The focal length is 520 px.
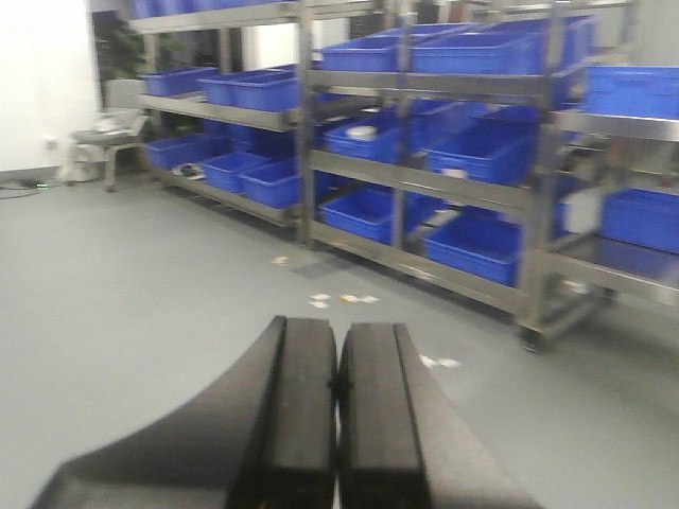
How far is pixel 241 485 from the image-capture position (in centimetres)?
6.4

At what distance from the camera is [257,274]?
2.595 metres

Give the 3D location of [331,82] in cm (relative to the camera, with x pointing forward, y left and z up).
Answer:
(242.6, -2.3, 69.2)

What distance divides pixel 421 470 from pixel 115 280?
2734 millimetres

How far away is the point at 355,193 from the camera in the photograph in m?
2.734

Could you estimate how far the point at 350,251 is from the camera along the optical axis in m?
2.586

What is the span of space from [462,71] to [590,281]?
0.882 m

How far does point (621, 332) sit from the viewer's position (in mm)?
2009

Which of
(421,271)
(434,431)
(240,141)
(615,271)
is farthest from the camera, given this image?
(240,141)

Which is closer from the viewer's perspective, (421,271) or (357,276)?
(421,271)

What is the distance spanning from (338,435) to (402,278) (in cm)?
245.3

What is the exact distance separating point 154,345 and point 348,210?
116.8 centimetres

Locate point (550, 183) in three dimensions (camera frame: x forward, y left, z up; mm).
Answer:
(1762, -749, 160)

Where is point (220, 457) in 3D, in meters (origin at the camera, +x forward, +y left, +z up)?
(0.066, 0.013, -0.028)

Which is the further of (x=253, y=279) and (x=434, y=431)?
(x=253, y=279)

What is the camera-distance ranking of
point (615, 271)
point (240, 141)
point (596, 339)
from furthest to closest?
point (240, 141) → point (596, 339) → point (615, 271)

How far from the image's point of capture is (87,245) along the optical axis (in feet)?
9.962

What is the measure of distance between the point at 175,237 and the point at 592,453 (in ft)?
7.905

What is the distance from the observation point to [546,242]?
1820 millimetres

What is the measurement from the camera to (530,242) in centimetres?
185.4

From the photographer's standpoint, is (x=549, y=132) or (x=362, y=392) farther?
(x=549, y=132)

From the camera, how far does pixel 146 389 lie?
1785 mm

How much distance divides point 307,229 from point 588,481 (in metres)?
1.772
